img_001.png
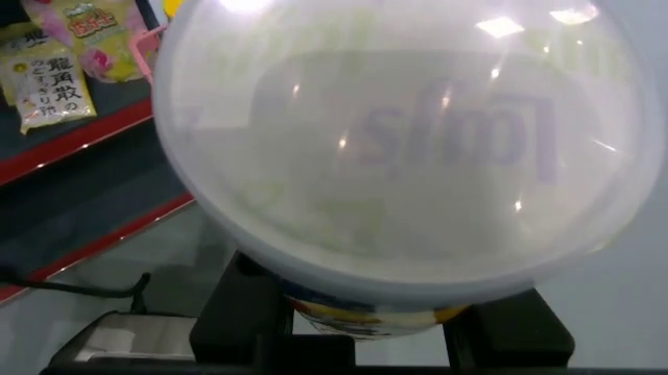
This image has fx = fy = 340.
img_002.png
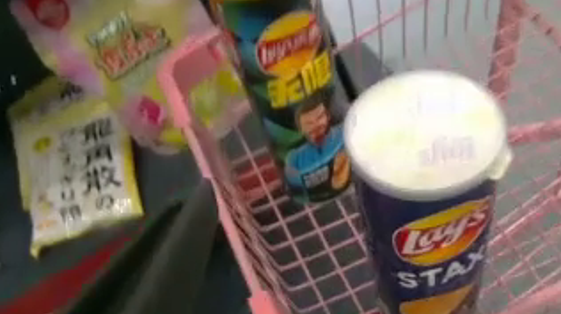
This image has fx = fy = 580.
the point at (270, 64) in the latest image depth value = 386 millimeters.
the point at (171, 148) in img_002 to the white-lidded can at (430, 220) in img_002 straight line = 508 millimeters.
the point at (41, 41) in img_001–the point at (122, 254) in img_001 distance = 648 millimeters.
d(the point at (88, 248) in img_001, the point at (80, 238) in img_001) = 35 millimeters.
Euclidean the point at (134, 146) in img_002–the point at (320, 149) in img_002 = 365 millimeters.
